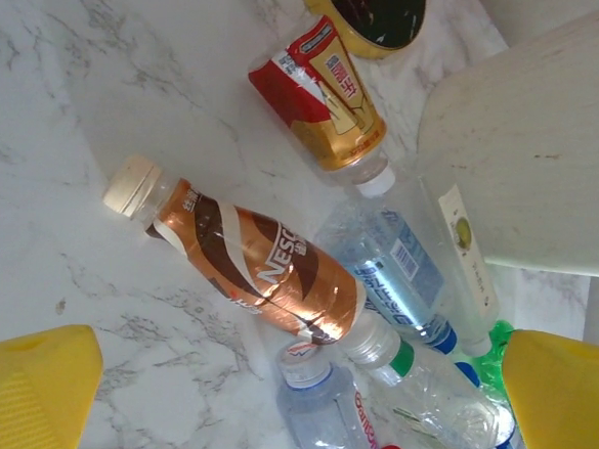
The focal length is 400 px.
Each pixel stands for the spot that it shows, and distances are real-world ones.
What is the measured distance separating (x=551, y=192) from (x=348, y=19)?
0.684 ft

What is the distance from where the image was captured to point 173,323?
9.65 inches

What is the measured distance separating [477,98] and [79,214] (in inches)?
13.05

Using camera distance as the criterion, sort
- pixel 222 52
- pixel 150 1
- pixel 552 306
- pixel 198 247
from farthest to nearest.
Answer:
pixel 552 306 > pixel 222 52 > pixel 150 1 > pixel 198 247

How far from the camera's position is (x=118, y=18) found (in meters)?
0.231

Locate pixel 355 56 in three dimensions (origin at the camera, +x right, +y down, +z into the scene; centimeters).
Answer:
(5.0, -14.8, 35.3)

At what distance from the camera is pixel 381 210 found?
303 millimetres

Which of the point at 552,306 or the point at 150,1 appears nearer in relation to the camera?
the point at 150,1

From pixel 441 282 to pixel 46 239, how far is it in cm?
27.7

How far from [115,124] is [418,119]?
291mm

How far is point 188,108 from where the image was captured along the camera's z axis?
256mm

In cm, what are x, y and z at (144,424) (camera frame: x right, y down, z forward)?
(-9.1, 11.8, 23.2)

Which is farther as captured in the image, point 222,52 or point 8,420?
point 222,52

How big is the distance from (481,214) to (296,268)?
0.214m

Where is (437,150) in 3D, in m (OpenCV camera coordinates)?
(0.131, -0.070, 0.379)

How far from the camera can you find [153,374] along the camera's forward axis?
236mm

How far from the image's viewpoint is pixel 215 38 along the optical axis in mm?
269

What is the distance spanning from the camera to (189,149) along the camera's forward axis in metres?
0.256

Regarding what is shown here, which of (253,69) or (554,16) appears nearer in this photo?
(253,69)

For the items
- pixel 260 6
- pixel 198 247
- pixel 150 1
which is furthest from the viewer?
pixel 260 6

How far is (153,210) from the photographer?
0.683ft

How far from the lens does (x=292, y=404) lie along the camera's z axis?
26.4 centimetres

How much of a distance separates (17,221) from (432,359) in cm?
30.1
